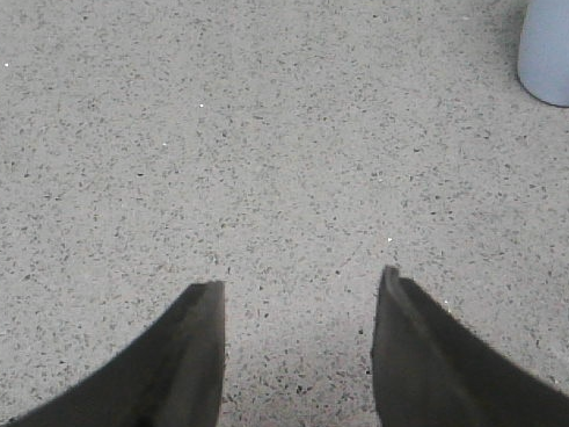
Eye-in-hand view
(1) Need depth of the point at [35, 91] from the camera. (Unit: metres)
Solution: 0.367 m.
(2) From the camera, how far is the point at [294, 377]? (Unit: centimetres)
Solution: 27.5 cm.
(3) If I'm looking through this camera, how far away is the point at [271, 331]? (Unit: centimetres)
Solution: 28.6 cm.
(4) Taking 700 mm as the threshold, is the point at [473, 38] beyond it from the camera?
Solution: No.
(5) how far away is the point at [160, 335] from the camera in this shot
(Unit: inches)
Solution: 3.7 in.
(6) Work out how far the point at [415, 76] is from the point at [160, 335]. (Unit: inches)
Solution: 12.4 in.
